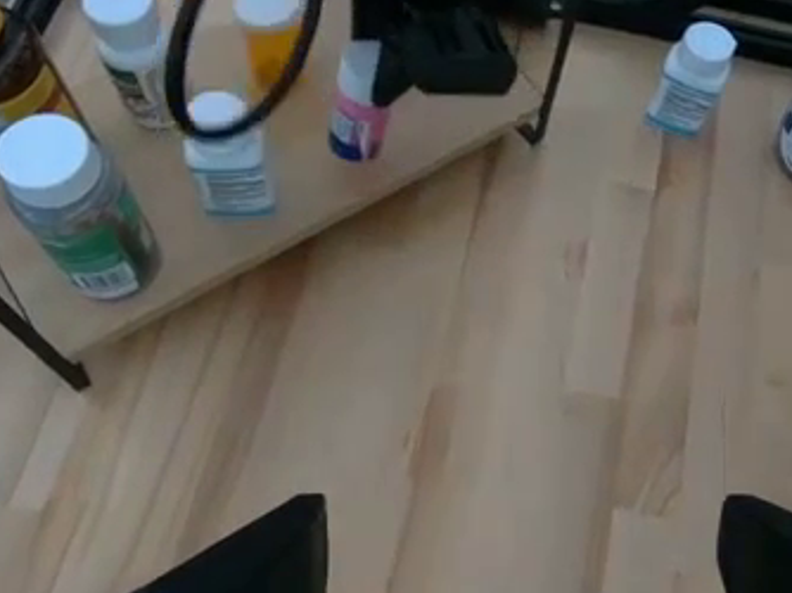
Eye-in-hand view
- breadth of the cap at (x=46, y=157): 1.9 inches
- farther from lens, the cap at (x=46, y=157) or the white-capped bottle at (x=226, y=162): the white-capped bottle
